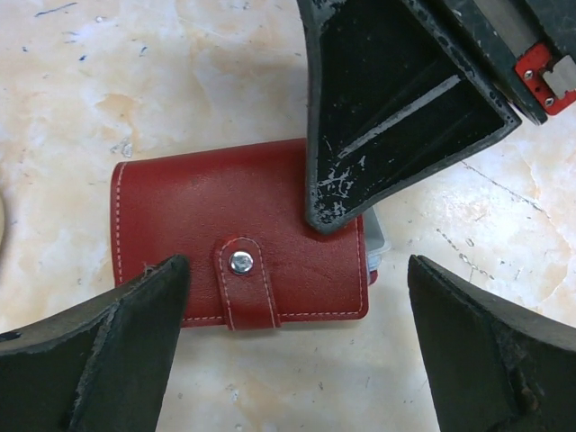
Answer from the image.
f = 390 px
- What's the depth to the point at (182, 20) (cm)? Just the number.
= 21.5
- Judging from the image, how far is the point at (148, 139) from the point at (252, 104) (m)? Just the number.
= 0.056
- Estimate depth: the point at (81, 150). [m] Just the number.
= 0.201
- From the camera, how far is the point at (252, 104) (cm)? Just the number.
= 19.9
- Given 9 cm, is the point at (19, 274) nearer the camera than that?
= no
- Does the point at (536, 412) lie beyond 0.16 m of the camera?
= no
